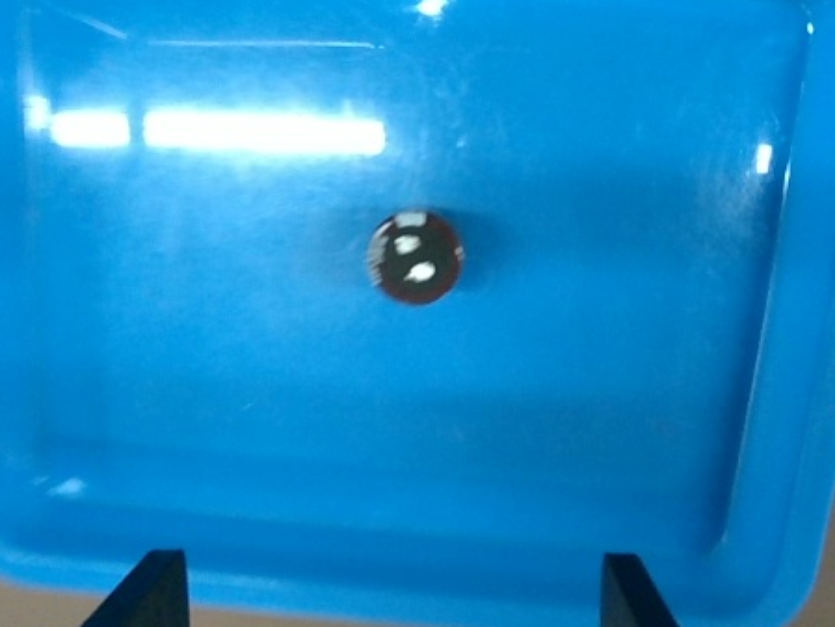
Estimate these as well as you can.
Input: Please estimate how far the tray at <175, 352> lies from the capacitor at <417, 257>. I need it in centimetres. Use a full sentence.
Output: A straight line from the tray at <175, 352> to the capacitor at <417, 257> would be 11.9 centimetres long.
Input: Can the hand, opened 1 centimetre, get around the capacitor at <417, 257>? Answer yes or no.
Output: no
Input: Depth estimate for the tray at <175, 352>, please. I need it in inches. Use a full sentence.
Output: In camera coordinates, the tray at <175, 352> has a depth of 11.3 inches.
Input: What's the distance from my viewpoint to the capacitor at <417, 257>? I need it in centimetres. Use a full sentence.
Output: The distance between the lens and the capacitor at <417, 257> is 22.9 centimetres.
